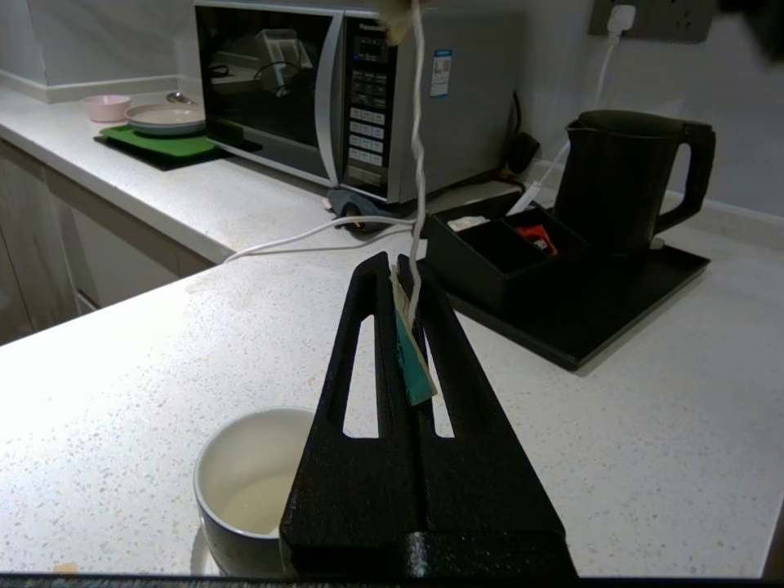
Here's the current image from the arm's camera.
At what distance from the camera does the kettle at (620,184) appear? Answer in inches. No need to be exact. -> About 24 inches from the camera.
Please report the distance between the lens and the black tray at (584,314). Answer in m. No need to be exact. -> Depth: 0.58 metres.
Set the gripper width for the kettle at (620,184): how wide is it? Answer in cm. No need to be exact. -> Roughly 17 centimetres.
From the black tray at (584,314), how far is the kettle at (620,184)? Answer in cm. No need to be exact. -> Close to 16 centimetres.
